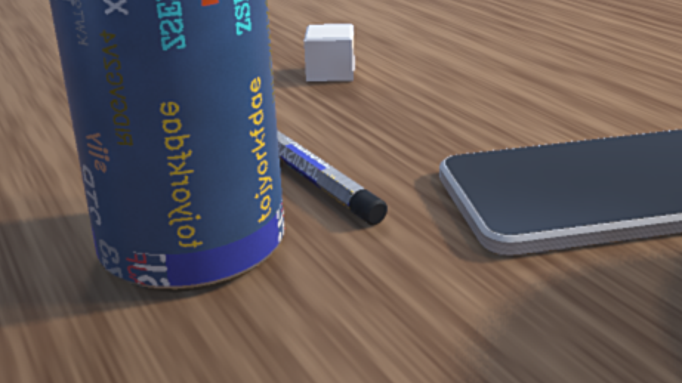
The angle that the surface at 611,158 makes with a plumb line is 90°.
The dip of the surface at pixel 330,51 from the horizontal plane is 90°.
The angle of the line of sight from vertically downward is 62°.
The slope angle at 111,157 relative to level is 90°.
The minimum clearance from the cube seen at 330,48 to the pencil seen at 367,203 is 5.7 cm.
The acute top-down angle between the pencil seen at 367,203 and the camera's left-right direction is 57°.
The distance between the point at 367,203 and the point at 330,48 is 15.0 cm.
